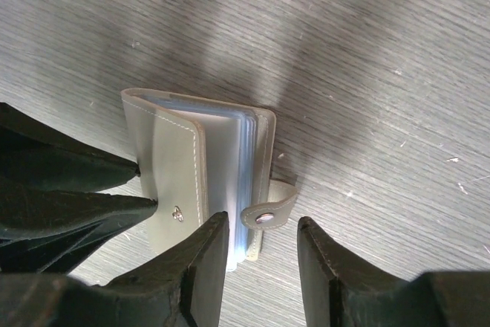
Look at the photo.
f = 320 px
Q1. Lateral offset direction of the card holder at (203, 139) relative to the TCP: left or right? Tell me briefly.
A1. Left, I think.

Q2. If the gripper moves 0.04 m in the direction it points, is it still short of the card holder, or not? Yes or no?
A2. no

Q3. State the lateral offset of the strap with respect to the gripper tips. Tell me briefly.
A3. Something like 0.001 m to the right.

